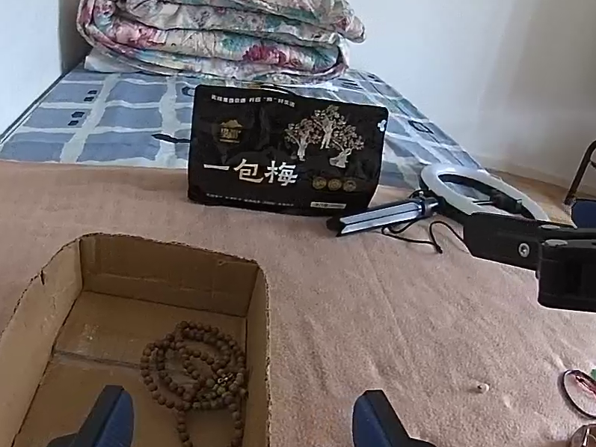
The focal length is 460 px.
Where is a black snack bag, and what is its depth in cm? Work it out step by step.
Pixel: (273, 150)
Edges: (190, 140), (381, 161)
Size in pixels = √((381 − 190)² + (161 − 140)²) = 192 px
Real size ≈ 23.6 cm
Depth = focal length × real size / size in pixels = 460 × 23.6 / 192 = 56.5 cm
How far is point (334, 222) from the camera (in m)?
0.55
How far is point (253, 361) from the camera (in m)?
0.34
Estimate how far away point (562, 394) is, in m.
0.39
